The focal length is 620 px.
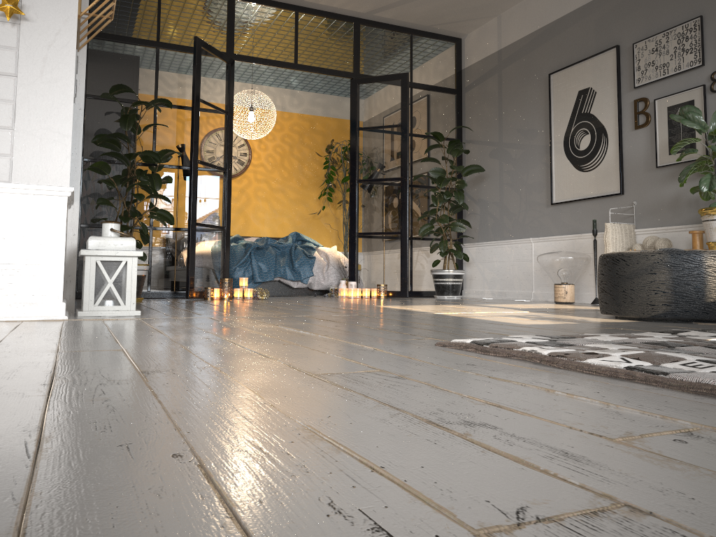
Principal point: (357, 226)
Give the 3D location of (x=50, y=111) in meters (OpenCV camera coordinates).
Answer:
(-1.38, -0.52, 2.79)

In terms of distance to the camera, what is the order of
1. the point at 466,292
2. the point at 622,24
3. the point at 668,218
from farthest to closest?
the point at 466,292 → the point at 622,24 → the point at 668,218

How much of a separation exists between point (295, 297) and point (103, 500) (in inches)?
229

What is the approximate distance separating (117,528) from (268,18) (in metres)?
6.26

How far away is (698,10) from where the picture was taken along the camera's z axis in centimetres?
444

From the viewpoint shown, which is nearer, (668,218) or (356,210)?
(668,218)

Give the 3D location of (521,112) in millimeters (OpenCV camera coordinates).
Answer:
(1631, -1132, 6181)

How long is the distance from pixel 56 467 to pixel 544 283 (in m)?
5.55

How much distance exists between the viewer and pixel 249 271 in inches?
251

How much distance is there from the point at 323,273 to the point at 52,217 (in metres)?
4.08

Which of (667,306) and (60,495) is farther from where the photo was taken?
(667,306)

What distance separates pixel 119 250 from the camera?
306 centimetres

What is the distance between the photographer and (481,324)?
2.71m

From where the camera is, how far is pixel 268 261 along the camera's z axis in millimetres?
6500

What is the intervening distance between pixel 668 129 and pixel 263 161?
5630mm

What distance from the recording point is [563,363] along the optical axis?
134cm

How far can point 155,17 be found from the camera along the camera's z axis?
5.78 m

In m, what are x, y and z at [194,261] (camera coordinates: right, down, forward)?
(-1.41, 0.31, 5.36)

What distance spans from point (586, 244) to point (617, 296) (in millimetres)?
2355

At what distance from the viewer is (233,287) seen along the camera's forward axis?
6335mm

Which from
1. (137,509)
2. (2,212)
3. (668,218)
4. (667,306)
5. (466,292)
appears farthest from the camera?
(466,292)

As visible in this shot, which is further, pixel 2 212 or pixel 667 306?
pixel 667 306

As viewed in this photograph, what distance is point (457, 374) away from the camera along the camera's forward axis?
1269 mm
